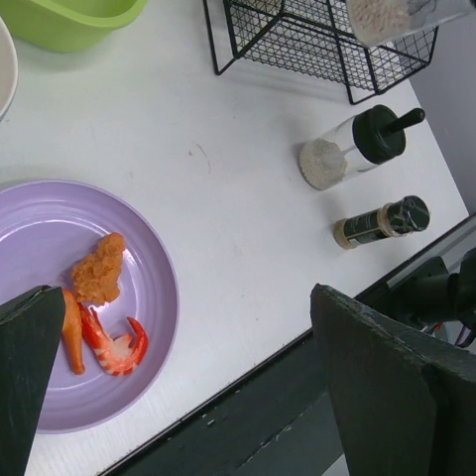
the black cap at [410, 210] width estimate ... 0.041m
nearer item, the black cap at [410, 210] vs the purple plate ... the purple plate
